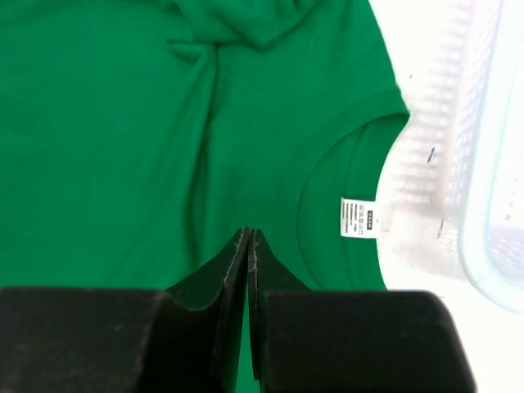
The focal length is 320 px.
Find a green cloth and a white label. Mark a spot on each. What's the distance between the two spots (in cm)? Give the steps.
Green cloth: at (166, 124), depth ≈ 26.3 cm
White label: at (359, 214), depth ≈ 25.9 cm
Difference in the image plane ≈ 17.3 cm
Depth difference = 26.3 - 25.9 = 0.4 cm
Distance = √(difference in the image plane² + depth difference²) = √(17.3² + 0.4²) = 17.3 cm
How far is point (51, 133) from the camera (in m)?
0.271
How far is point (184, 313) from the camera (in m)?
0.038
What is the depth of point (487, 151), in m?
0.161
